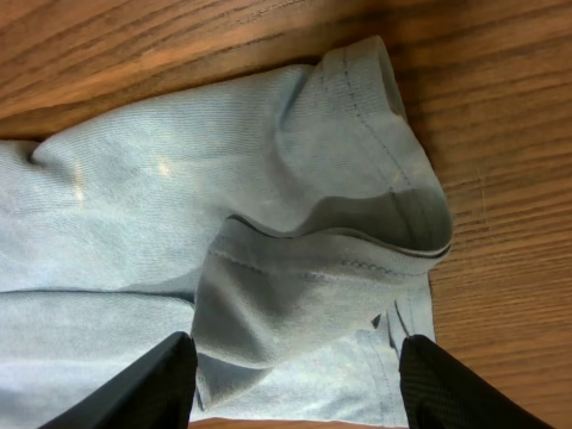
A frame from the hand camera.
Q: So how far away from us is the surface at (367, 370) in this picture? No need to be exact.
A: 20 cm
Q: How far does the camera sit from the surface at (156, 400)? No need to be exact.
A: 7 cm
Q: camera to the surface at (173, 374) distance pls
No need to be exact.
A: 8 cm
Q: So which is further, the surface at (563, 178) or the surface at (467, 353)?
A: the surface at (467, 353)
